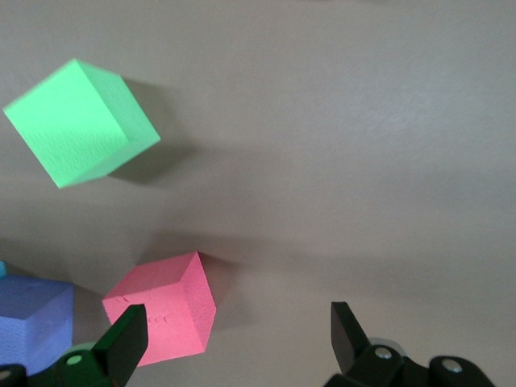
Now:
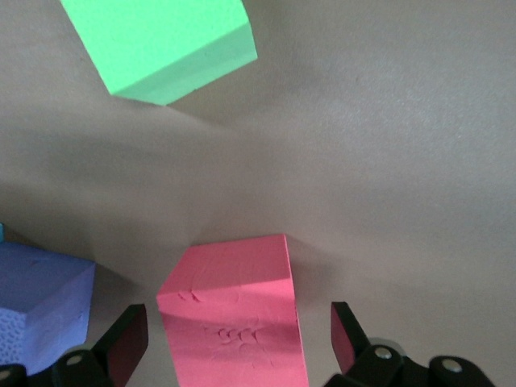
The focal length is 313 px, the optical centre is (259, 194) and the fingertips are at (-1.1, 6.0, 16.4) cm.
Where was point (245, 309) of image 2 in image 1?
[156, 303]
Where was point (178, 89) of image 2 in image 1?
[109, 168]
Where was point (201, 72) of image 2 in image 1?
[119, 159]
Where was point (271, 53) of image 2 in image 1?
[170, 133]
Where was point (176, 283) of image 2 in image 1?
[115, 291]
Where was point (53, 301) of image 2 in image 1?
[44, 311]
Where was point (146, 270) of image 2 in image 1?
[107, 285]
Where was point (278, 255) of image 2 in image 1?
[183, 267]
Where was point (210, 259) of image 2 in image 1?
[143, 273]
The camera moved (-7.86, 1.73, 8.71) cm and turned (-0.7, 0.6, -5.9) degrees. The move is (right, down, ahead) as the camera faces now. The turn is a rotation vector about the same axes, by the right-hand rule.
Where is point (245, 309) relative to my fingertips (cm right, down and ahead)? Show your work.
Same point in image 1: (156, 303)
Lens distortion: small
With the camera's turn undone = (156, 303) rotated by (0.7, -0.6, 5.9) degrees = (142, 288)
Disparity in x = 142 − 245 = -103 px
Pixels from centre = 142 − 259 = -117 px
Depth = (focal length × move right − pixels from centre × move ahead) ÷ disparity = (313 × (-7.86) − (-117) × 8.71) ÷ (-103) = (-2460.18 − (-1019.07)) ÷ (-103) = -1441.11 ÷ (-103) = 14.0 cm
Right of the camera = (x − centre x) × depth ÷ focal length = (245 − 259) × 14.0 ÷ 313 = -0.6 cm
Down from the camera = (y − centre y) × depth ÷ focal length = (309 − 194) × 14.0 ÷ 313 = 5.1 cm
From the fingertips = (right, down, depth) − fingertips = (-0.6, 5.1, 14.0) − (-1.1, 6.0, 16.4) = (0.5, -0.9, -2.4) cm
Between the fingers? maybe
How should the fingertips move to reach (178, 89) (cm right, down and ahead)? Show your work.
Same point in image 1: (109, 168)
Lens distortion: small
With the camera's turn undone = (109, 168) rotated by (0.7, -0.6, 5.9) degrees = (108, 148)
Disparity in x = 108 − 178 = -70 px
Pixels from centre = 108 − 259 = -151 px
Depth = (focal length × move right − pixels from centre × move ahead) ÷ disparity = (313 × (-7.86) − (-151) × 8.71) ÷ (-70) = (-2460.18 − (-1315.21)) ÷ (-70) = -1144.97 ÷ (-70) = 16.4 cm
Right of the camera = (x − centre x) × depth ÷ focal length = (178 − 259) × 16.4 ÷ 313 = -4.2 cm
Down from the camera = (y − centre y) × depth ÷ focal length = (89 − 194) × 16.4 ÷ 313 = -5.5 cm
From the fingertips = (right, down, depth) − fingertips = (-4.2, -5.5, 16.4) − (-1.1, 6.0, 16.4) = (-3.1, -11.5, 0.0) cm
Between the fingers? no
